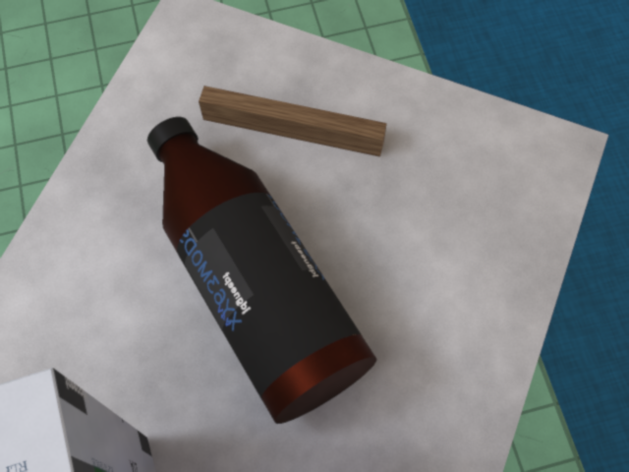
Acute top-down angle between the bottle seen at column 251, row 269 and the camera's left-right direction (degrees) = 59
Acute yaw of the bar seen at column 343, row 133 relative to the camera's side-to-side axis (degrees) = 14
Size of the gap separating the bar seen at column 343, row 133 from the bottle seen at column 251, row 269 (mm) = 24
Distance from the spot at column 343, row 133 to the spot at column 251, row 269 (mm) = 134
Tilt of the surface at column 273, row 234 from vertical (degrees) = 58
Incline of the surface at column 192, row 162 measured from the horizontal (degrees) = 28
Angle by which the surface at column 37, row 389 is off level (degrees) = 0
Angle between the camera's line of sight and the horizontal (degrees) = 67
